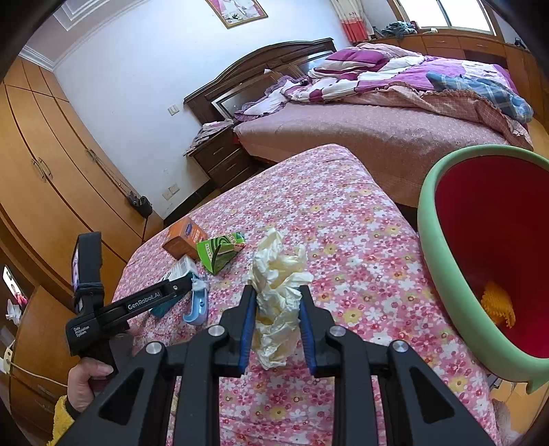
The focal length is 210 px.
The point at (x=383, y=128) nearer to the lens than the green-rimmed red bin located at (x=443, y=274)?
No

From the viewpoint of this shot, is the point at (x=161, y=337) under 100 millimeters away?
No

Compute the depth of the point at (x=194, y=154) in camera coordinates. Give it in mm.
1589 millimeters

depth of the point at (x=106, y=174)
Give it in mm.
1223 millimeters

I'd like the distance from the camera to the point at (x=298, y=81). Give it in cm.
175.8 centimeters

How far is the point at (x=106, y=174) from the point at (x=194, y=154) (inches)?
30.8 inches

